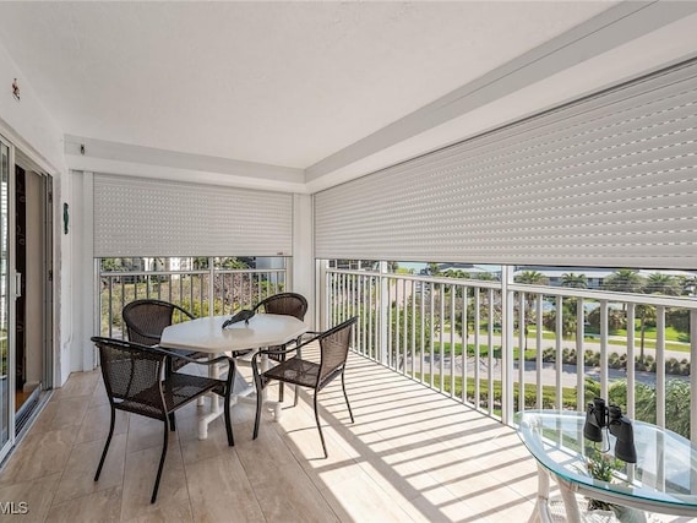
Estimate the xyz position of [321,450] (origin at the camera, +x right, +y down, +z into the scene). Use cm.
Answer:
(-19, 130, 228)

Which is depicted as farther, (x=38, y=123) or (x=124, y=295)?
(x=124, y=295)

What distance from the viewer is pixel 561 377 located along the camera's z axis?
2544mm

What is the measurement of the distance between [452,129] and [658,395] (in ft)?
7.08

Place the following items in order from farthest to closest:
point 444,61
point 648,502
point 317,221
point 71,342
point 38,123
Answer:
point 317,221, point 71,342, point 38,123, point 444,61, point 648,502

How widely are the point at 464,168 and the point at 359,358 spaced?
2706 millimetres

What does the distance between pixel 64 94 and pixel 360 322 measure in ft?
12.4

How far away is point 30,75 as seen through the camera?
84.8 inches

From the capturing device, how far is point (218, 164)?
395cm

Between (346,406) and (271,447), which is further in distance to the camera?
(346,406)

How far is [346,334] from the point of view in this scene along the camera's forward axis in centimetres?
251

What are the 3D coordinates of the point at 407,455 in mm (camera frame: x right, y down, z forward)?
(394, 1319, 2276)

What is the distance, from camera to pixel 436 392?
10.9 feet

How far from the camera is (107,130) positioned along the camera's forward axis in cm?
309

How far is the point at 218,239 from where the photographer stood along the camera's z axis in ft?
14.2

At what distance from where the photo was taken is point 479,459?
89.0 inches

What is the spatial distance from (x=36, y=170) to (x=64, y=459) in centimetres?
242

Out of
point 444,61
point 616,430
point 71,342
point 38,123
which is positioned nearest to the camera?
point 616,430

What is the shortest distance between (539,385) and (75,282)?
4.66 m

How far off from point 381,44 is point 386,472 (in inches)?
101

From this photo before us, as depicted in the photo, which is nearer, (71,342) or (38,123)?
(38,123)

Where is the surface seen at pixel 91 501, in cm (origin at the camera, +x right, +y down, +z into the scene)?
(-140, 130, 174)

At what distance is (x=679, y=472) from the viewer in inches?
55.4
